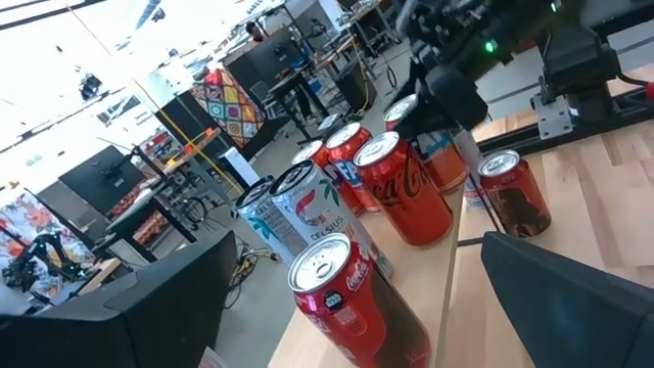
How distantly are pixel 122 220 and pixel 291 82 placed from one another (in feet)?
8.281

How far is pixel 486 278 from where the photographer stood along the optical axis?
467 mm

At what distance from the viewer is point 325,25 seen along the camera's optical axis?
5.306m

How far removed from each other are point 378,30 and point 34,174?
16.995 ft

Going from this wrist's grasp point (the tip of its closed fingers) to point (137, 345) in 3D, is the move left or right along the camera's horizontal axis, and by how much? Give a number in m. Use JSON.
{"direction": "left", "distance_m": 0.046}

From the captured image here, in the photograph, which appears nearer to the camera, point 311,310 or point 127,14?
point 311,310

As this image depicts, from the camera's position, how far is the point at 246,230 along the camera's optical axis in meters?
3.625

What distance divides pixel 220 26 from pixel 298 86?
6.232 feet

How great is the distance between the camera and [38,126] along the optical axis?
3873 millimetres

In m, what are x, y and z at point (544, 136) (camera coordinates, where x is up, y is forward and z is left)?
(0.092, 0.599, -0.391)

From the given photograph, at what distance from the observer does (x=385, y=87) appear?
4.661 metres

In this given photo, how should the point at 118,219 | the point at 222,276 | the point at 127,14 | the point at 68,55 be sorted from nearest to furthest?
the point at 222,276, the point at 118,219, the point at 68,55, the point at 127,14

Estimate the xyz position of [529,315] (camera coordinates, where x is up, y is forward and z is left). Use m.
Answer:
(-0.033, 0.085, -0.052)

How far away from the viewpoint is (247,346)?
6.872 ft

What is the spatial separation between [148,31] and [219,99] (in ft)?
4.460

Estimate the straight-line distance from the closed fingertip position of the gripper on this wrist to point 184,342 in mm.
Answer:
58

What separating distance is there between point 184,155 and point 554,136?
378.7 cm

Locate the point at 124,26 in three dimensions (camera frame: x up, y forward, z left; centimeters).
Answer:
(218.4, 444.0, 279.1)

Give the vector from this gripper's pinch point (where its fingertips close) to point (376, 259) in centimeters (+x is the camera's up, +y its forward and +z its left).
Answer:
(-5.7, 24.2, -3.9)

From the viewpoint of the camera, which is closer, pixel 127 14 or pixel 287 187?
pixel 287 187

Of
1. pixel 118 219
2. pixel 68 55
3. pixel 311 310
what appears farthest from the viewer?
pixel 68 55

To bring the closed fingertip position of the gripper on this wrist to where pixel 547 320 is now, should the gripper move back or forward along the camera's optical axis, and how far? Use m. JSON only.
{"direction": "back", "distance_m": 0.030}

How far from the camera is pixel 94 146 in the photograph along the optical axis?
14.203 ft

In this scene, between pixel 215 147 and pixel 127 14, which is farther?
pixel 127 14

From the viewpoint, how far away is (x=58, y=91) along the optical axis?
159.34 inches

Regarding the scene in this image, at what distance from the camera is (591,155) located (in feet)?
1.722

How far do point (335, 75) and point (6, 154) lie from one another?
3.994m
